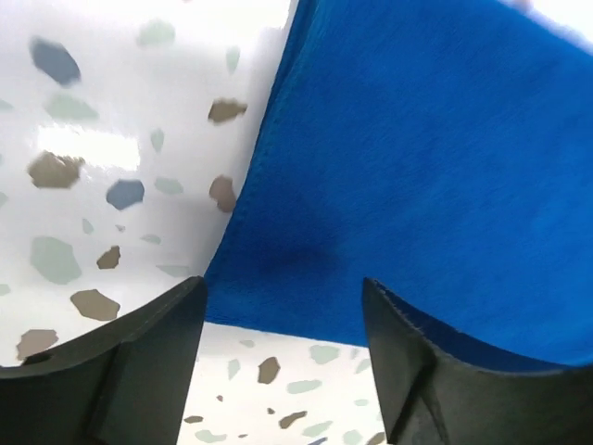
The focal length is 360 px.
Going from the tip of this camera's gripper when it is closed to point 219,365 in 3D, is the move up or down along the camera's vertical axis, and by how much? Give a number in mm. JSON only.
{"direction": "down", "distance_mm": 52}

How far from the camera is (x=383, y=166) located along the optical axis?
163 mm

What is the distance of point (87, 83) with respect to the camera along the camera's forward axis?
129 mm

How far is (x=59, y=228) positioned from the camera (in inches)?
5.81

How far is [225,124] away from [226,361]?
0.414ft

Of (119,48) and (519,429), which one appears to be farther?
(119,48)

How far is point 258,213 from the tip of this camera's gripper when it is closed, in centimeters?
3.4

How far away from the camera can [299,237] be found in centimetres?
17.0

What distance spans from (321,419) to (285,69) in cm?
21.1

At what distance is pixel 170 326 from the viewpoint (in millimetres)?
106

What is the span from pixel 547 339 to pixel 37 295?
0.294 metres

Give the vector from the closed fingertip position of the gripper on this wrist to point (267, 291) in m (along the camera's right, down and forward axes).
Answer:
(-0.009, 0.008, 0.032)

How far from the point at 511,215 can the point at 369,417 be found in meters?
0.162

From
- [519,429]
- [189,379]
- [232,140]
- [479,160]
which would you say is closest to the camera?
[519,429]

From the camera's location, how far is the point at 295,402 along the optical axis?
0.223 m

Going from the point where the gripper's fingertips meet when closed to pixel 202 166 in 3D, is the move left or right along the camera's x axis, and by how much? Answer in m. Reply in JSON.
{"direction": "left", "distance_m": 0.034}

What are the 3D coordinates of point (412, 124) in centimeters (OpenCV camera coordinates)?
(4.8, -4.4, 15.7)

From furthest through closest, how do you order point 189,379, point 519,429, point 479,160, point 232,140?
point 479,160
point 232,140
point 189,379
point 519,429

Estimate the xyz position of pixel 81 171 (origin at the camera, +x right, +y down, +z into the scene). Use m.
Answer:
(-0.087, -0.021, 0.141)

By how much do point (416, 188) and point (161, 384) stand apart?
132 millimetres

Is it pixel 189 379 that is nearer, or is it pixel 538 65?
pixel 189 379

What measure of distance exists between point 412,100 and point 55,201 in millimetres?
153

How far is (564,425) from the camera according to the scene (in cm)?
4.1

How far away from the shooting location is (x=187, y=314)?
122 mm

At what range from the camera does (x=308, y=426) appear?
23.5 cm

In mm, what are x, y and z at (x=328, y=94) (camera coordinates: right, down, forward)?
(10, -53, 146)

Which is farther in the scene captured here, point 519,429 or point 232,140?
point 232,140
